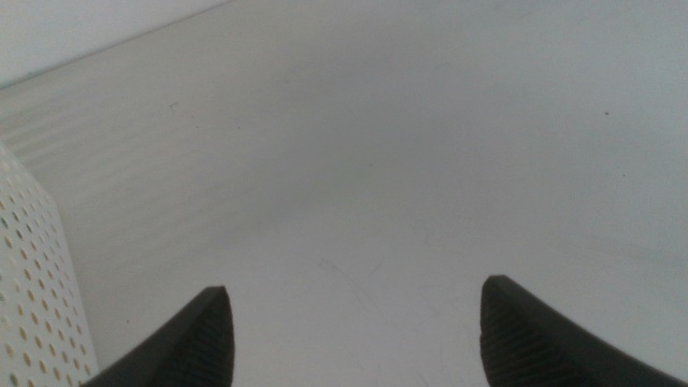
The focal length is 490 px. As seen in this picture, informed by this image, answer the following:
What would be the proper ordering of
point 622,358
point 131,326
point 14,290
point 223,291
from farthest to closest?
point 131,326 > point 14,290 > point 223,291 > point 622,358

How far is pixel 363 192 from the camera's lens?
0.42m

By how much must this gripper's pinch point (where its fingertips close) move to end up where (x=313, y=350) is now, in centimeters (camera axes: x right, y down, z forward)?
(-2.6, 8.0, 22.3)

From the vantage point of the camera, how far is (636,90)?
1.484ft

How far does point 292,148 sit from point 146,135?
14.7 centimetres

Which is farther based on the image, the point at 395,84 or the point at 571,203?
the point at 395,84

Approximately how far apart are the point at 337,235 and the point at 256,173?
10.0 cm

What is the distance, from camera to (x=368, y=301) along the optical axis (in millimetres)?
360

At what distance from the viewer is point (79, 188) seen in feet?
1.46

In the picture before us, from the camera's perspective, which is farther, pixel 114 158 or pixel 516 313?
pixel 114 158

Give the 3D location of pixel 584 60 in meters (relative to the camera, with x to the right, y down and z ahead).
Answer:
(0.235, -0.130, 0.480)

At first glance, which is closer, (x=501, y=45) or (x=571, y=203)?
(x=571, y=203)

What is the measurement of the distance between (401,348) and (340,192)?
141 millimetres

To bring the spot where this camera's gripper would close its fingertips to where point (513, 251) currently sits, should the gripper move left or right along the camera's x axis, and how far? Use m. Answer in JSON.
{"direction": "right", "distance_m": 0.125}

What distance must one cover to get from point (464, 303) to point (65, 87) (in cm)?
46.3

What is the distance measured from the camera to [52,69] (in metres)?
0.51

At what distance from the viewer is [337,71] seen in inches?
19.91

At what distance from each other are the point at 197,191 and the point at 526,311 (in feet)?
1.23

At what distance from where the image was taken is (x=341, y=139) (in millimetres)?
453

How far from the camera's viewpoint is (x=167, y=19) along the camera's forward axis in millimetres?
529

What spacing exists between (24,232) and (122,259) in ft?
0.30

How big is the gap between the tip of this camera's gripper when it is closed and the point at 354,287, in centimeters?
25.1

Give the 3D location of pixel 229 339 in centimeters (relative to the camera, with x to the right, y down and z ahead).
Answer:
(-2.7, 3.5, 11.5)

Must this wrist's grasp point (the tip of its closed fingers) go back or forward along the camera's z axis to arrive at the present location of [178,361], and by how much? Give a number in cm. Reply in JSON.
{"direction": "back", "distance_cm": 3.3}

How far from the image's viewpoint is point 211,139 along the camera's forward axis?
466 millimetres

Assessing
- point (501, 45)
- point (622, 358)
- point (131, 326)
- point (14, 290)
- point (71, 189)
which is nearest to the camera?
point (622, 358)

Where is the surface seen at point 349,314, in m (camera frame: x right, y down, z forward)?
(0.004, 0.088, 0.355)
